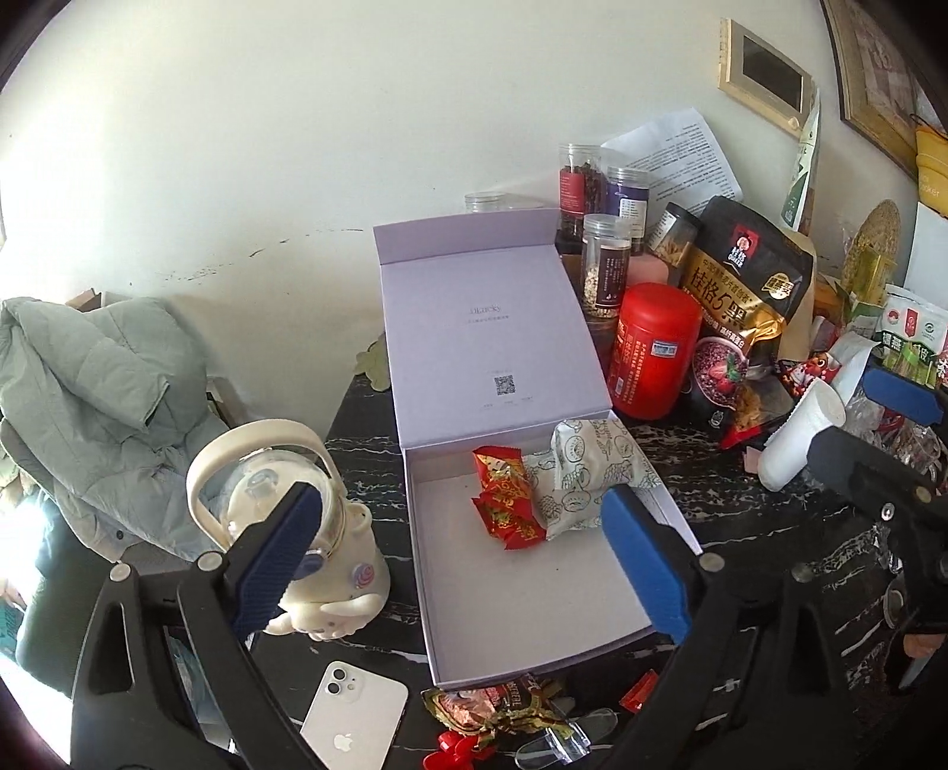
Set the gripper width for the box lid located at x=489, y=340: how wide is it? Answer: Something like 22.4 cm.
